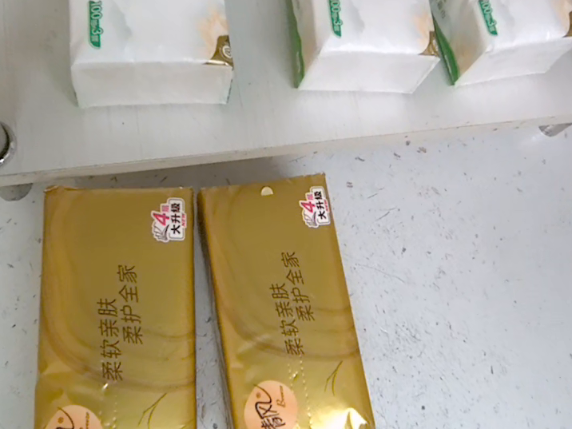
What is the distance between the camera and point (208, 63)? 30.5 cm
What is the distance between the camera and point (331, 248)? 33.8 cm
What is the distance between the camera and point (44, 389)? 29.0 cm
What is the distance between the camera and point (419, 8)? 34.5 cm
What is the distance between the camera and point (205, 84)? 32.7 cm
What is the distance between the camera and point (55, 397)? 28.7 cm
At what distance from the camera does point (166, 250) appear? 31.6 cm
